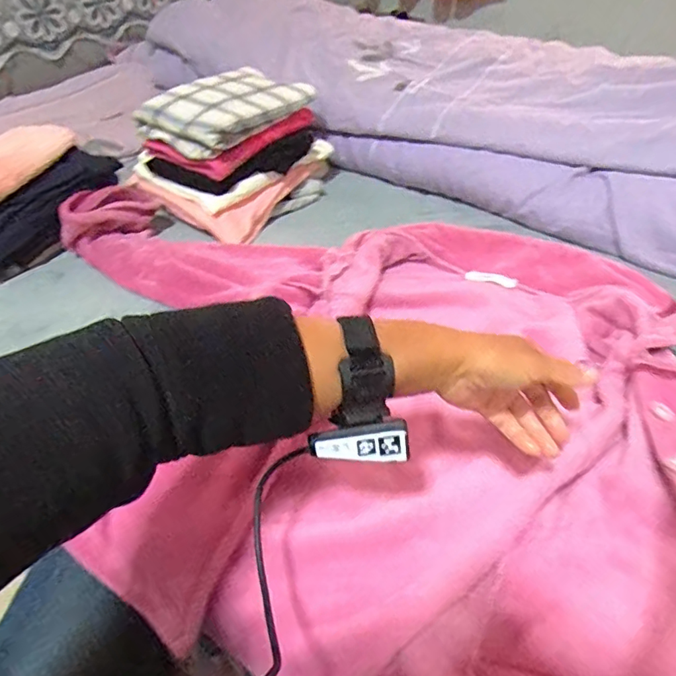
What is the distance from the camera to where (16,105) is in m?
1.200

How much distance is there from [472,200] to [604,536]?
0.604m

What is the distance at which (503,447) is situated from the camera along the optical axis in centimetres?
53.8

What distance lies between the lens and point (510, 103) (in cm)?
89.8

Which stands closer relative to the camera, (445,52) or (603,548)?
(603,548)

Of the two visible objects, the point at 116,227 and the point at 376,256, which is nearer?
the point at 376,256

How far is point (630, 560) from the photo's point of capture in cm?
41.4

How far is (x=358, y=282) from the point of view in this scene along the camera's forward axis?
0.698 m

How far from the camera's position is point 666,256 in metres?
0.737

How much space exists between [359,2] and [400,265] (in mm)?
2094

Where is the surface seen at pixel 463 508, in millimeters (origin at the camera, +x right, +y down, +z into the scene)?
(113, 154, 471)

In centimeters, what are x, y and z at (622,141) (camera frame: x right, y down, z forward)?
(43.7, -30.3, 80.7)

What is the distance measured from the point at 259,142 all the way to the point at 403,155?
0.261 meters

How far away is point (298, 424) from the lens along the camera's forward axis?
0.363 m

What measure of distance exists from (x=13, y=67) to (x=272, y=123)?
2.744 feet

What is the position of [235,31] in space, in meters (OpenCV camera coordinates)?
(-0.236, -0.705, 1.205)

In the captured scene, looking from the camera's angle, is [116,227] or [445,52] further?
[445,52]

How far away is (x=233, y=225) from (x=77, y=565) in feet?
1.804

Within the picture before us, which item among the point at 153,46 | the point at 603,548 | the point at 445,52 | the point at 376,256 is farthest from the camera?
the point at 153,46

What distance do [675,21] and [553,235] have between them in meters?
1.725

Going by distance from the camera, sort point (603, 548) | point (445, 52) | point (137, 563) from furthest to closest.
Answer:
point (445, 52)
point (137, 563)
point (603, 548)

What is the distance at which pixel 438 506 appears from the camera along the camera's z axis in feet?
1.566

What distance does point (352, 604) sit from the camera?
1.386 ft
